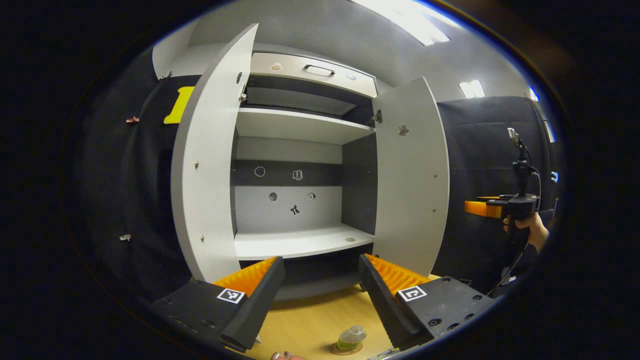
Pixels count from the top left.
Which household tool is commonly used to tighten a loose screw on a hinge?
A screwdriver.
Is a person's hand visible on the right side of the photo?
Yes, a hand is visible on the right side, holding a device.
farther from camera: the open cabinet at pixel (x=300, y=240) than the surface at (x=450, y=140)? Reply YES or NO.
NO.
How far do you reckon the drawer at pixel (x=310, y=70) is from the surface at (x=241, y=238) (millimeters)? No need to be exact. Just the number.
725
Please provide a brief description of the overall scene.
A wide-angle view shows a pale cabinet standing in front of dark curtains, with the orange and black jaws of a gripper in the foreground. A small container rests on a wooden-looking surface below. At the right, a person's hand is holding another device with an orange part.
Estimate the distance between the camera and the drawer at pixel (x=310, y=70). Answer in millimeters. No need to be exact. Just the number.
430
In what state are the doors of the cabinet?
The cabinet doors are open.
